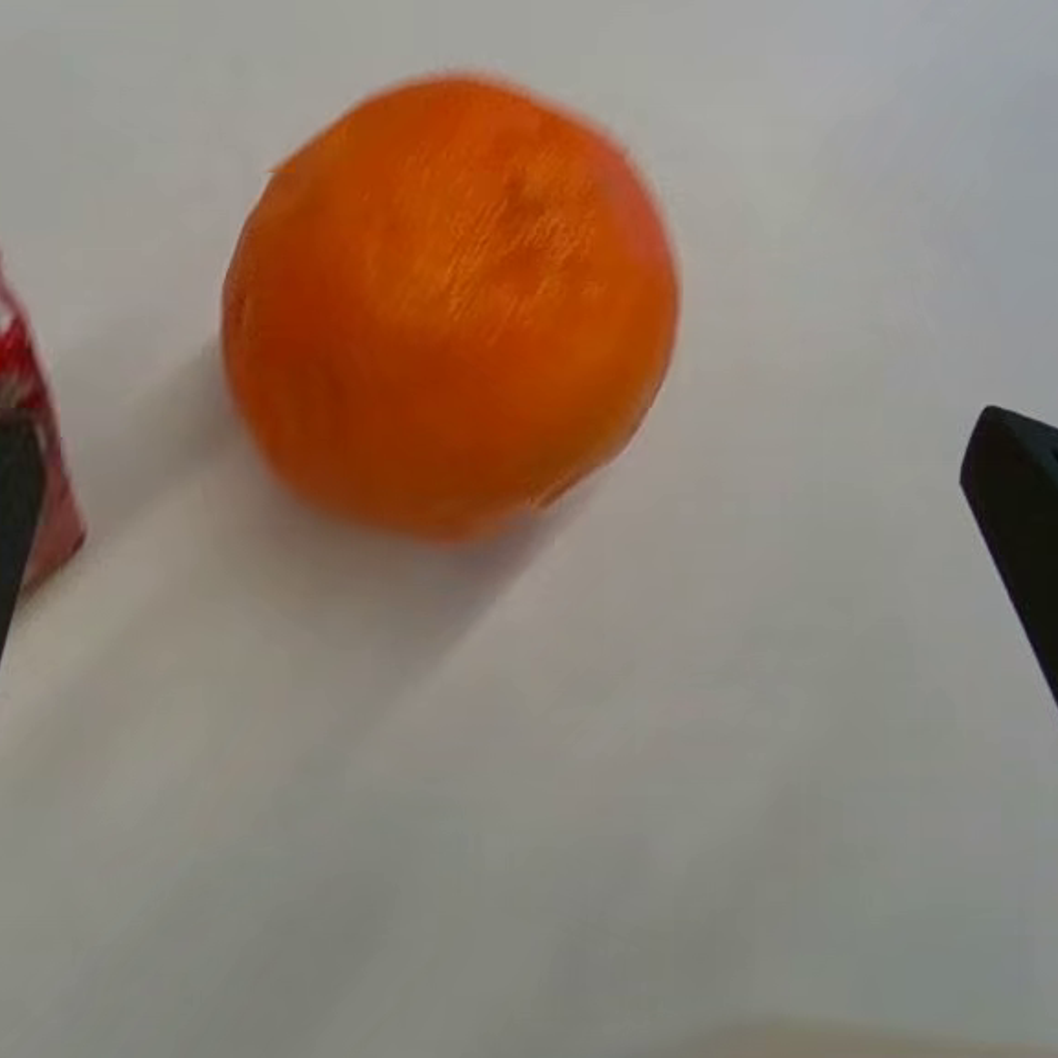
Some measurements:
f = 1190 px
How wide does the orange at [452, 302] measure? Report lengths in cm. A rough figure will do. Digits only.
8
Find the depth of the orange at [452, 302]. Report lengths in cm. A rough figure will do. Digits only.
17
